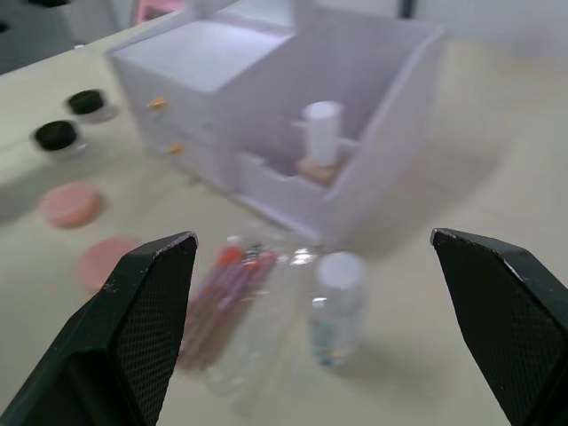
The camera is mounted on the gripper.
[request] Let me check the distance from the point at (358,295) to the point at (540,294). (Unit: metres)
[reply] 0.13 m
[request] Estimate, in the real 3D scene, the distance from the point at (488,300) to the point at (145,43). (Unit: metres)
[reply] 0.39 m
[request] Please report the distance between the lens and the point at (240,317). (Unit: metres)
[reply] 0.27 m
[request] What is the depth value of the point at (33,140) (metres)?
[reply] 0.42 m
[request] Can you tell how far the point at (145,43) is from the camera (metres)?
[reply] 0.36 m
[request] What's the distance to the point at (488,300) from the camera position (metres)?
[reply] 0.07 m
